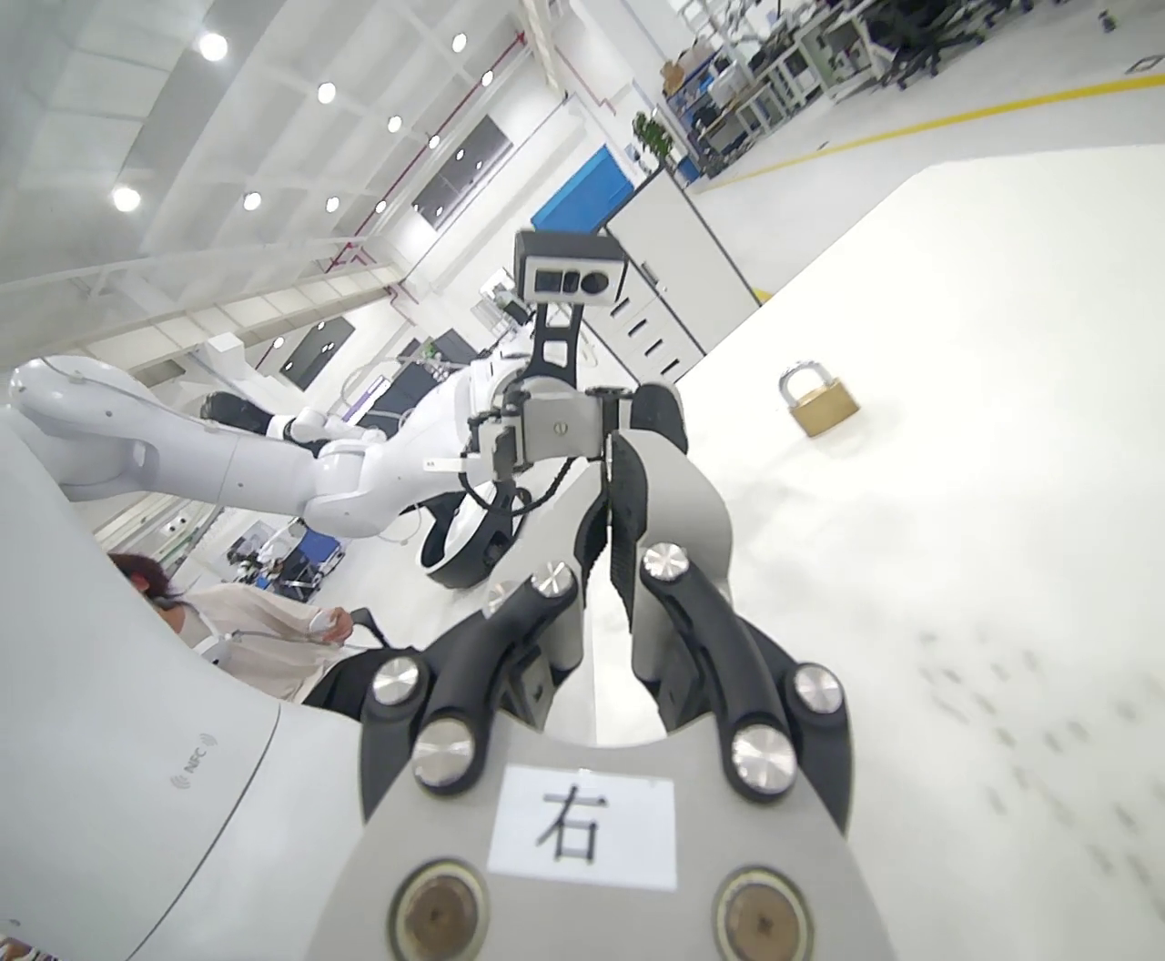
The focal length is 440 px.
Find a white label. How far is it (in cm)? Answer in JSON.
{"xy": [564, 825], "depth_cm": 5.0}
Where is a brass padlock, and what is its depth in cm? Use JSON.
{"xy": [826, 405], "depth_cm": 33.7}
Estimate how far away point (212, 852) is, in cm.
24.9
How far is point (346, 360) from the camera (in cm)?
564.8
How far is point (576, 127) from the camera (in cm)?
565.6
